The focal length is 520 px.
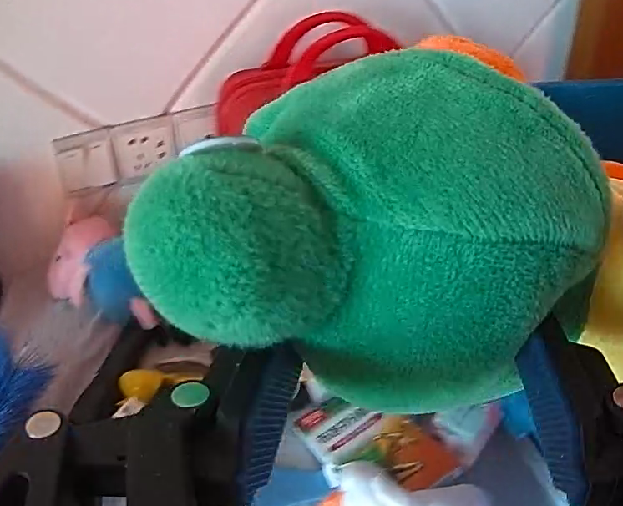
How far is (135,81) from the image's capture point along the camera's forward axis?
1.946 ft

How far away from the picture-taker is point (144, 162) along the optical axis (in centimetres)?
65.5

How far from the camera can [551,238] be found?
85 millimetres

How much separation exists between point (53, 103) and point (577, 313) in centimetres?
62.5

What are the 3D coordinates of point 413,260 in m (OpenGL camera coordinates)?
(0.017, -0.001, -0.085)

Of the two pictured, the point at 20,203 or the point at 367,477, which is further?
the point at 20,203

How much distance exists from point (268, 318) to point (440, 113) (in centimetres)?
4.7

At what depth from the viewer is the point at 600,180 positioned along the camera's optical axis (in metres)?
0.093

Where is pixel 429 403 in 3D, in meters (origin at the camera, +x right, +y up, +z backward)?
(0.024, -0.032, -0.103)

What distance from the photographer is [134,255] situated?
77 millimetres

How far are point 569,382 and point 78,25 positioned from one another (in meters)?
0.614

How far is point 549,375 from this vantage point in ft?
0.274

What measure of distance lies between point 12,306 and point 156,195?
0.663m

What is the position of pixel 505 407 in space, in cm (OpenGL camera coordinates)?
(16.3, -14.0, -41.4)

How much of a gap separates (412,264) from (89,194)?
649 millimetres

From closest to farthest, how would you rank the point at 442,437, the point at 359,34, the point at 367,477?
the point at 367,477, the point at 442,437, the point at 359,34

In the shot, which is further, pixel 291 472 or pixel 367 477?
pixel 291 472

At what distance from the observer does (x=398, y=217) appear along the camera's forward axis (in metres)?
0.083

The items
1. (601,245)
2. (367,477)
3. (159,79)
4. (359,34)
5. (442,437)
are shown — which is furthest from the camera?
(159,79)

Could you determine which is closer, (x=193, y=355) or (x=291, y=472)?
(x=291, y=472)

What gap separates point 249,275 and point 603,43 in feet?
2.959

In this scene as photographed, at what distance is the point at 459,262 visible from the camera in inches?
3.34

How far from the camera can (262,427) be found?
88 millimetres
